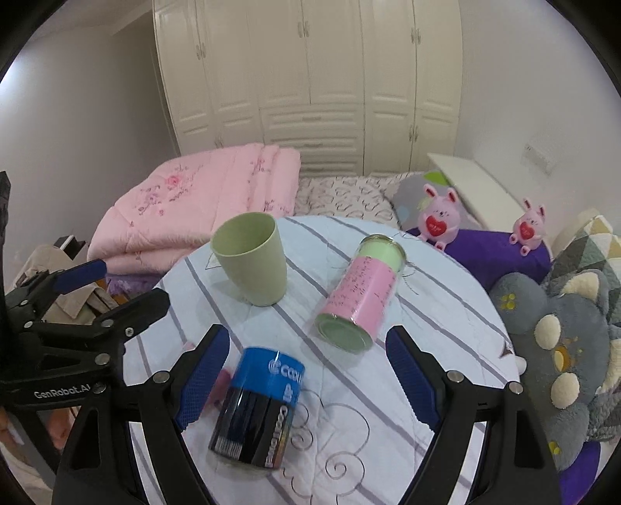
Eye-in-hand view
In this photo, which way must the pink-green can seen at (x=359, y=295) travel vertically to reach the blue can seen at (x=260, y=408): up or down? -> down
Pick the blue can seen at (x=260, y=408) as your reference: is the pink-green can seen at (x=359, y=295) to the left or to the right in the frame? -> right
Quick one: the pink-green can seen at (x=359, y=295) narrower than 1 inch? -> no
